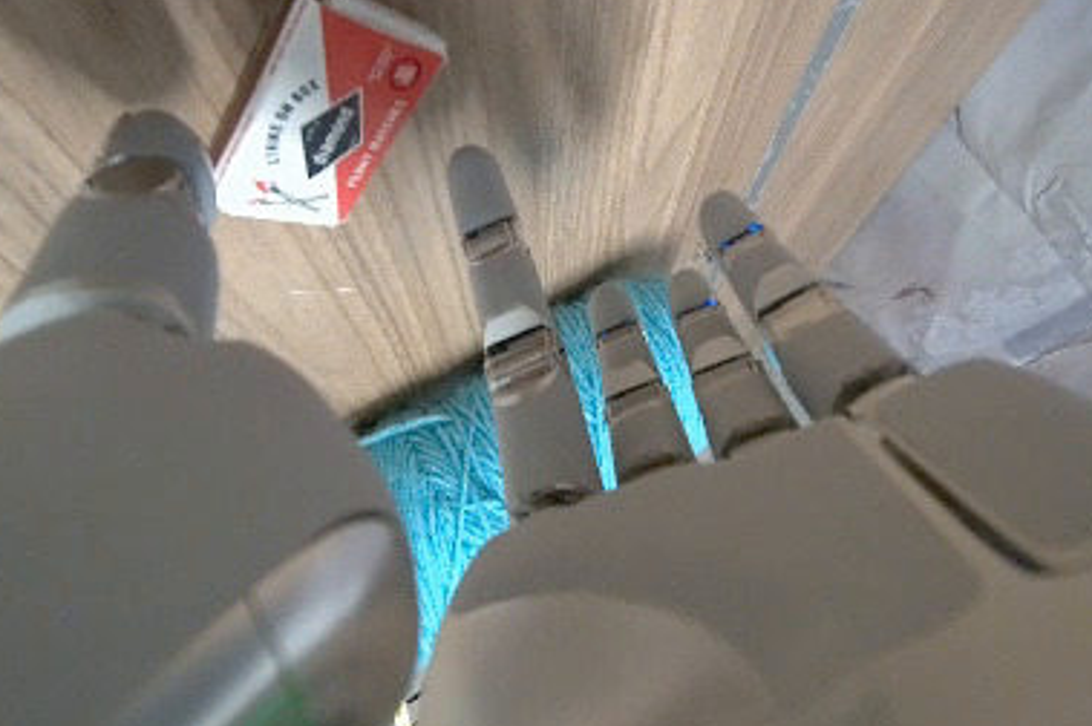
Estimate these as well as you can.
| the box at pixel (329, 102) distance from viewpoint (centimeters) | 14 |
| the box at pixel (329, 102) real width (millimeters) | 36 |
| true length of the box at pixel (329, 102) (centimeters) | 6 |
